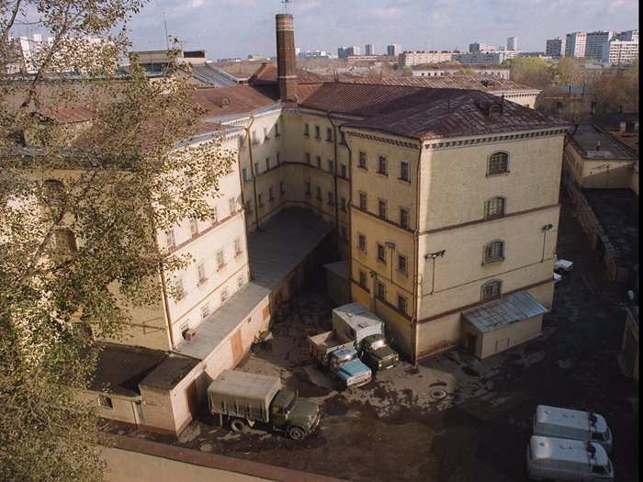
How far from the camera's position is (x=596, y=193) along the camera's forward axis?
5803 cm

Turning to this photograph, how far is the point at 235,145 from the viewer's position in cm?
3512

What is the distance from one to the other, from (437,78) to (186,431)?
46.6 meters

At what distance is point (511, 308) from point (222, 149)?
68.2ft

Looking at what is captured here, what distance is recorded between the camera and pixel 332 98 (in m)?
49.4

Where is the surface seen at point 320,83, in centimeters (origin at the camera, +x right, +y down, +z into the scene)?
(-14, -1629, 5506)

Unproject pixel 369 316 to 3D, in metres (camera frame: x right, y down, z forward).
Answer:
(3.08, 4.81, 34.09)

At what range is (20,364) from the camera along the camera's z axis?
619 inches

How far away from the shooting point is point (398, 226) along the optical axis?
3170cm

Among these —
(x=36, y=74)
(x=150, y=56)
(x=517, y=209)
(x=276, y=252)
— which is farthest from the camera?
(x=150, y=56)

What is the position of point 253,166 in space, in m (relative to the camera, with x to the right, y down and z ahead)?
(-6.10, -6.72, 48.25)

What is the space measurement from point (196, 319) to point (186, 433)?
6.78m

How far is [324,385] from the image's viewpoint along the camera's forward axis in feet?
102

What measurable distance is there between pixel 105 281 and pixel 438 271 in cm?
2019

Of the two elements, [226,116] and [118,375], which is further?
[226,116]

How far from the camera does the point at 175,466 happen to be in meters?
21.2

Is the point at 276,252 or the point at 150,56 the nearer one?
the point at 276,252

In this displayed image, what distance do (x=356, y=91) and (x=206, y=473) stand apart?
119 ft

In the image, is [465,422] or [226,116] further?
[226,116]

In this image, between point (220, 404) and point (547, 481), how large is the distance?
15636mm

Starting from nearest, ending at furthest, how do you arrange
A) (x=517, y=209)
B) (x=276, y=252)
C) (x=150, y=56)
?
(x=517, y=209)
(x=276, y=252)
(x=150, y=56)

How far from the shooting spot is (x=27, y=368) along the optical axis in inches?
620

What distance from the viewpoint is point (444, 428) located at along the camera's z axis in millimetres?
27062
